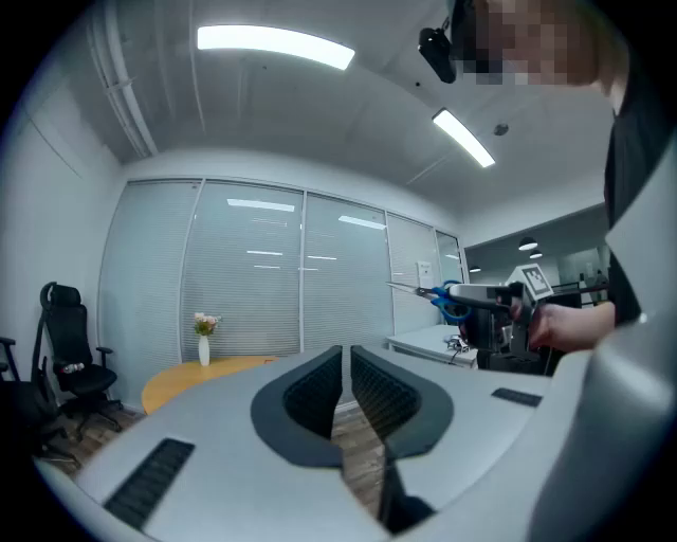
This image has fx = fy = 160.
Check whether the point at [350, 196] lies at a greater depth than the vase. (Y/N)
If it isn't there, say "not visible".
Y.
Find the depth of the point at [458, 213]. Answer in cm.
About 301 centimeters.
